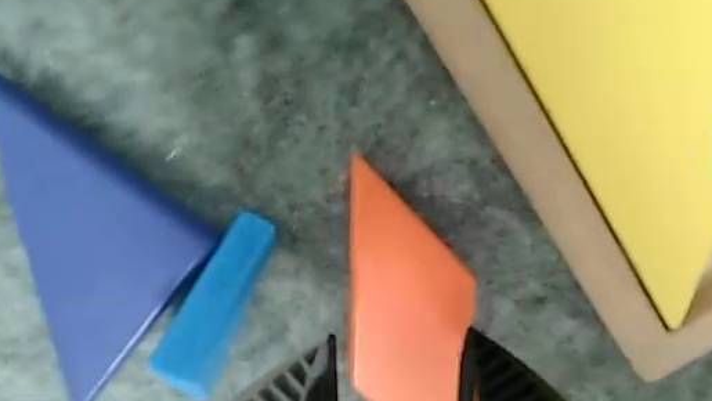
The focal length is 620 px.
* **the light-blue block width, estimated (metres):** 0.012
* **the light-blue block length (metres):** 0.036
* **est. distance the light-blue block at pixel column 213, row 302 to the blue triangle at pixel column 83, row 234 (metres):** 0.027
